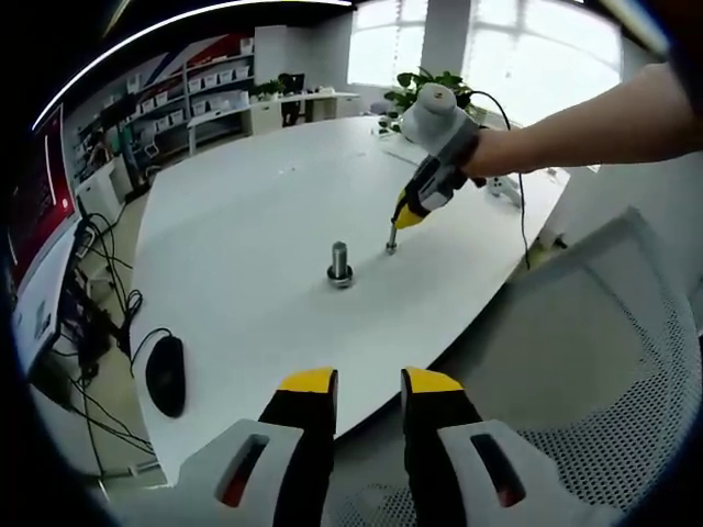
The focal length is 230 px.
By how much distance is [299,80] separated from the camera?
9.330 ft

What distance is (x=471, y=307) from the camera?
319 millimetres

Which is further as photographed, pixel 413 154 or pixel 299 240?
pixel 413 154

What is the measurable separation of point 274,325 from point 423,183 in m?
0.274

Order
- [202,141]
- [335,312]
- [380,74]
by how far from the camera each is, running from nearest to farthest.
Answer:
1. [335,312]
2. [380,74]
3. [202,141]

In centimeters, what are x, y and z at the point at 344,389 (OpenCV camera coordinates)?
(-2.4, 13.5, 23.4)

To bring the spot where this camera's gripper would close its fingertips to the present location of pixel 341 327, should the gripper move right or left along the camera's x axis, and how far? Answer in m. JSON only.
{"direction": "left", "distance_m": 0.029}

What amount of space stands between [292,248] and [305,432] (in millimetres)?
345

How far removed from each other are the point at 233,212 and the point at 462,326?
0.500 metres

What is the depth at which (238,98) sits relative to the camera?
2.228 metres

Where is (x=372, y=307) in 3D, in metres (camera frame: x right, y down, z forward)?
(0.009, 0.054, 0.311)

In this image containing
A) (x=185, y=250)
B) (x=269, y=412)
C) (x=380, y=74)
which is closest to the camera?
(x=269, y=412)

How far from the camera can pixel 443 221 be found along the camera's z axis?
46.8cm

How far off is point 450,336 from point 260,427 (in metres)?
0.274

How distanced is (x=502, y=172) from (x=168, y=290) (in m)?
0.524

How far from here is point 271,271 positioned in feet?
1.120

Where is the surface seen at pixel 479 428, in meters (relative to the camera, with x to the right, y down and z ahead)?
(0.036, 0.052, 0.055)

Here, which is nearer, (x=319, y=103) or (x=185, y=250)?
(x=185, y=250)

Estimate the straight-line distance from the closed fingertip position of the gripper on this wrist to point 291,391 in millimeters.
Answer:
49

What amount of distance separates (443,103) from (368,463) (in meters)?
0.368

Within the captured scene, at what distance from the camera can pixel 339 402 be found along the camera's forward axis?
0.730 feet

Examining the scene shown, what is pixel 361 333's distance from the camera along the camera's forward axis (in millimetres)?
284

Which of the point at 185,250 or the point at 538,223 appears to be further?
the point at 538,223

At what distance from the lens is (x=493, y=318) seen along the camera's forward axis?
0.313 meters

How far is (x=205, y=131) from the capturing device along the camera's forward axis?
3.465m

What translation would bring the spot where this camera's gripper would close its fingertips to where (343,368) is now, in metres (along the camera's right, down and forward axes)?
(-0.024, 0.066, 0.126)

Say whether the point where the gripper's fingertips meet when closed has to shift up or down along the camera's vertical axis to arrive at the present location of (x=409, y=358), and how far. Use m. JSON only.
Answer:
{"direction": "down", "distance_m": 0.059}
